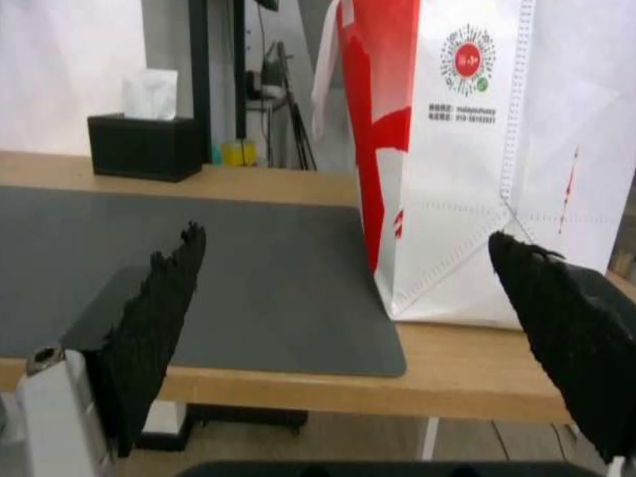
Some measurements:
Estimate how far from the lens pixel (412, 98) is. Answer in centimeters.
31.5
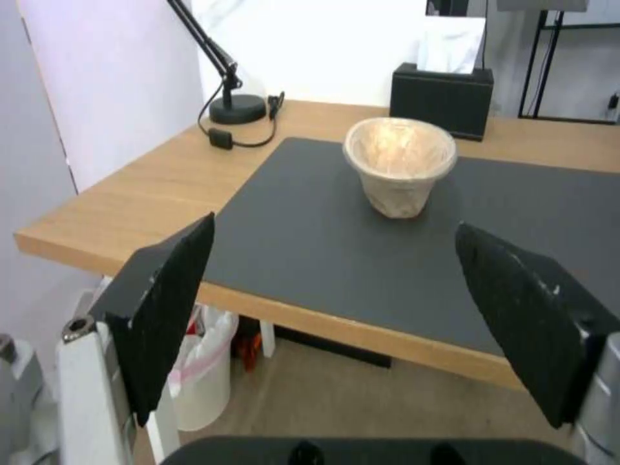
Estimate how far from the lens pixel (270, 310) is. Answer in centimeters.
35.1
